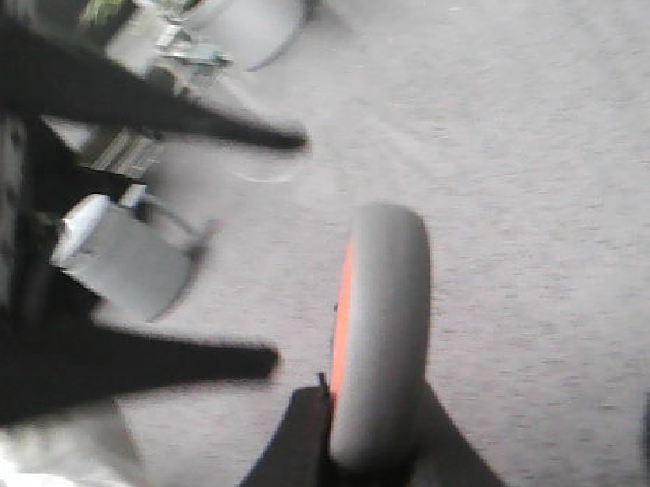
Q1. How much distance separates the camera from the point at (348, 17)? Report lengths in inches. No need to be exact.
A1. 39 inches.

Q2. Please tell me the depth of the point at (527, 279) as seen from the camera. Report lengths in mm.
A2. 438 millimeters.

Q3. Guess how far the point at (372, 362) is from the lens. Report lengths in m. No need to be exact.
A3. 0.08 meters.

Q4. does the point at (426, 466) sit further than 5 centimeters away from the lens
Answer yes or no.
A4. Yes.

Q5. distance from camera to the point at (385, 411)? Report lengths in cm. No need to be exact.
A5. 8 centimeters.

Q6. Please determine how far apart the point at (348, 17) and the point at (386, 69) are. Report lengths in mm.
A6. 236 millimeters.

